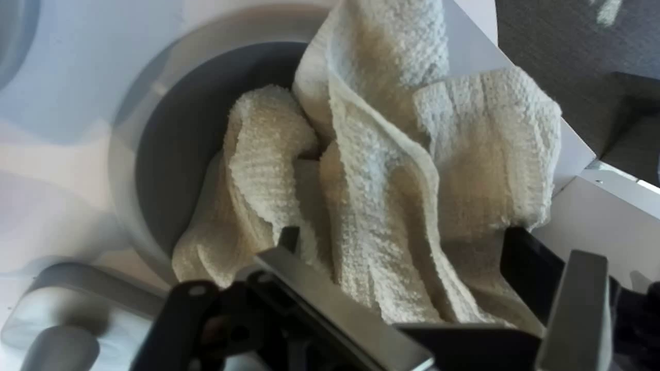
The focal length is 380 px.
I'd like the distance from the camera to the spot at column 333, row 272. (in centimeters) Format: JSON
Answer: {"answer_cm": 17.4}
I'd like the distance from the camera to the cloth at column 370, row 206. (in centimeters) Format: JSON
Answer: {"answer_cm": 14.4}
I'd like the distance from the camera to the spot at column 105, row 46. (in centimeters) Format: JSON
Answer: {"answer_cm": 14.6}
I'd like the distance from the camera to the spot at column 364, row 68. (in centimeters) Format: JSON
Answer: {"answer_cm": 13.9}
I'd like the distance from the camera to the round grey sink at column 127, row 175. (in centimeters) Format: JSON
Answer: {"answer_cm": 16.9}
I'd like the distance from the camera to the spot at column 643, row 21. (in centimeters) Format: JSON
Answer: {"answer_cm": 142.0}
